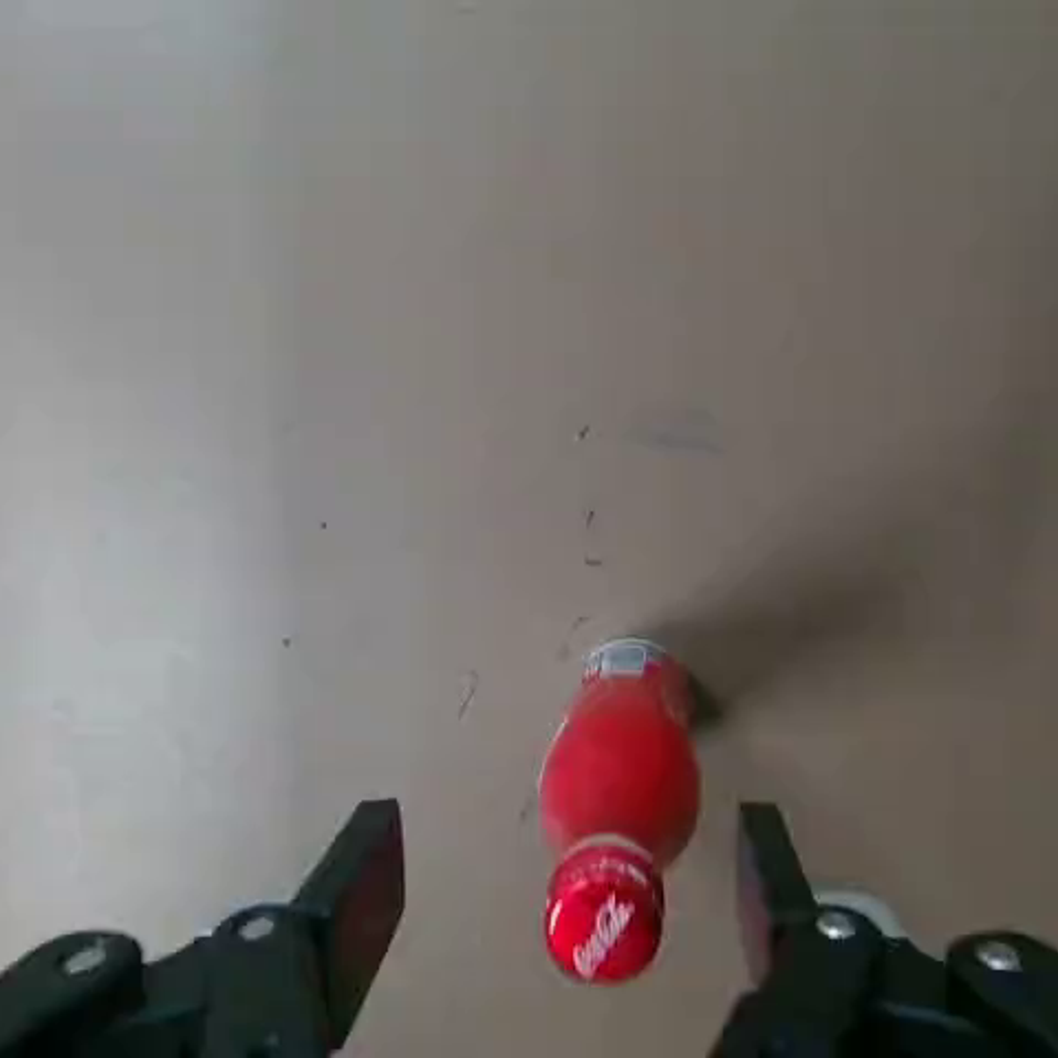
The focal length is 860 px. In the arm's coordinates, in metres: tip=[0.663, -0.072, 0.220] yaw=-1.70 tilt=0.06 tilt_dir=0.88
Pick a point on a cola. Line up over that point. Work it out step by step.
Cola: pixel (618, 807)
Spot straight below the gripper: (628, 618)
Error right in the picture: about 0.004 m
Error up in the picture: about -0.025 m
Picture right, in the arm's axes = (cos(yaw), sin(yaw)) = (cos(-1.70), sin(-1.70)) = (-0.129, -0.992)
Picture up, in the arm's axes = (-sin(yaw), cos(yaw)) = (0.992, -0.129)
Move = error right * picture right + error up * picture up = 0.004 * (-0.129, -0.992) + (-0.025) * (0.992, -0.129) = (-0.025, -0.001) m
New position = tip + move = (0.663, -0.072) + (-0.025, -0.001) = (0.638, -0.073) m
Length of the move = sqrt((-0.025)^2 + (-0.001)^2) = 0.025 m
Already lined up (within 0.02 m)? 0.025 >= 0.02, so no
